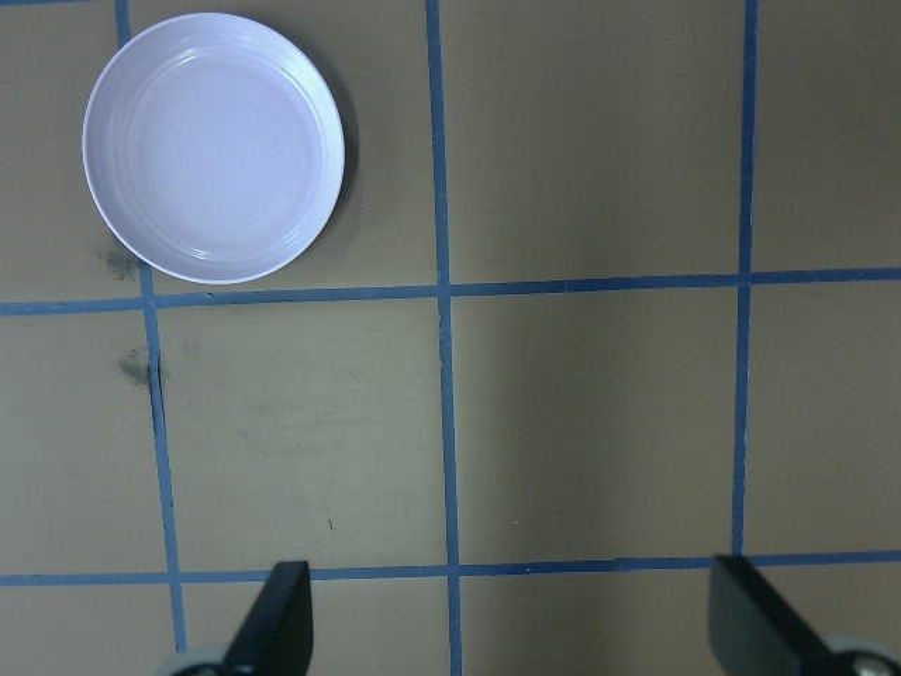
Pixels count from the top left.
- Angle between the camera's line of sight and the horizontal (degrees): 82
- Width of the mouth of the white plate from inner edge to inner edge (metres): 0.189
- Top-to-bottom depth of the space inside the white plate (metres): 0.021
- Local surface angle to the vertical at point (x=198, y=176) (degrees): 89
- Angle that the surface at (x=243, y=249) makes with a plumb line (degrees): 69
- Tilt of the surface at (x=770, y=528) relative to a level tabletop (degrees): 0
